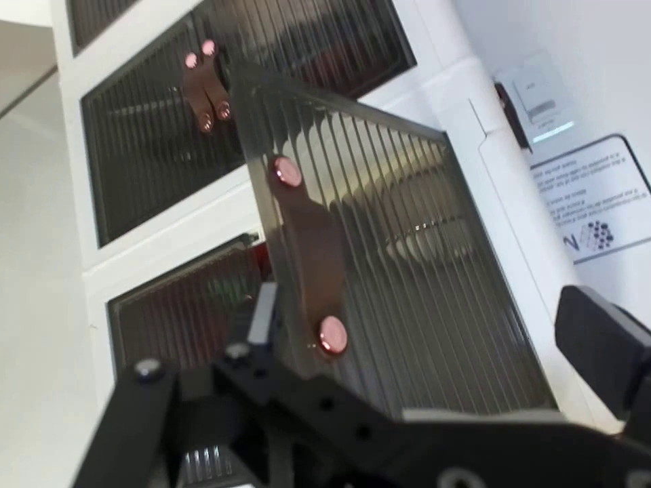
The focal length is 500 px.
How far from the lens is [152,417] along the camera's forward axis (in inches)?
3.65

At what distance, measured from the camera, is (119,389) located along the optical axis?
0.10 m

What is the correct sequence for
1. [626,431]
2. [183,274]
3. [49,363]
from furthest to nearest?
[49,363]
[183,274]
[626,431]

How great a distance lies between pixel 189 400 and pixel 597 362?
0.11m

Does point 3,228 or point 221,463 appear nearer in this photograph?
point 221,463

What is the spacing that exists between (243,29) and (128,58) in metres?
0.16

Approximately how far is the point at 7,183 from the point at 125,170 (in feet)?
2.95

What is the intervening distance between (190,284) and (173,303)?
28mm

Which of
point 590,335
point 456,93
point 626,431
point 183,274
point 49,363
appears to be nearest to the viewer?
point 626,431

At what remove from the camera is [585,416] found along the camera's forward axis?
0.32m

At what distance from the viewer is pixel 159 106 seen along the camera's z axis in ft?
1.80

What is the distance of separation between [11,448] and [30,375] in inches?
6.31

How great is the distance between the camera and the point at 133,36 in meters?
0.58

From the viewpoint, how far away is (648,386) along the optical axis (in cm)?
9.8

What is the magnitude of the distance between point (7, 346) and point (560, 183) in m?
1.20

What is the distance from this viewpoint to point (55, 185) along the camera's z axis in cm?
115.3

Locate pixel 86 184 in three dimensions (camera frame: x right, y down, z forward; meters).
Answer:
(-0.283, -0.071, 0.588)

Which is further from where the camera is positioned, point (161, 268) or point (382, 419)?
point (161, 268)

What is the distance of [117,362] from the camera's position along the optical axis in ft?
1.67

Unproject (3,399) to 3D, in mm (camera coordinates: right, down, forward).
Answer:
(-725, 350, 1116)

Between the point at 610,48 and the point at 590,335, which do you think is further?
the point at 610,48

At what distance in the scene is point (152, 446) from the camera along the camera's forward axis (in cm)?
8.6

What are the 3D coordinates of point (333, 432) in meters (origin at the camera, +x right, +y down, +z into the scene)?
(0.001, 0.032, 0.084)
